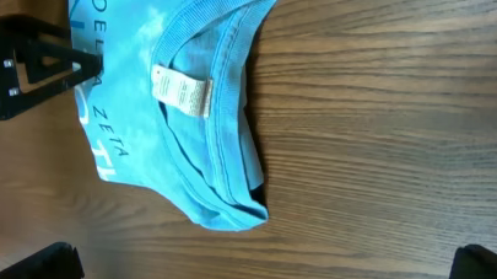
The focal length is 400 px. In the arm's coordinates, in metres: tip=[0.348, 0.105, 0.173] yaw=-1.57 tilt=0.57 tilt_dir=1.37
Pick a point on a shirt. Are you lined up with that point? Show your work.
Shirt: pixel (171, 82)
Where the gripper would land: (427, 97)
Error right in the image ≈ -0.163 m
Error up in the image ≈ -0.002 m
Image right, in the arm's axes = (cos(yaw), sin(yaw)) = (cos(-1.57), sin(-1.57)) = (0.001, -1.000)
Image up, in the arm's axes = (-sin(yaw), cos(yaw)) = (1.000, 0.001)
Move = error right × image right + error up × image up = -0.163 × (0.001, -1.000) + (-0.002) × (1.000, 0.001) = (-0.002, 0.163) m
Goal = tip + move = (0.348, 0.105) + (-0.002, 0.163) = (0.346, 0.268) m
Length of the move = √((-0.002)² + 0.163²) = 0.163 m
Lined up (within 0.02 m)? 0.163 ≥ 0.02, so no
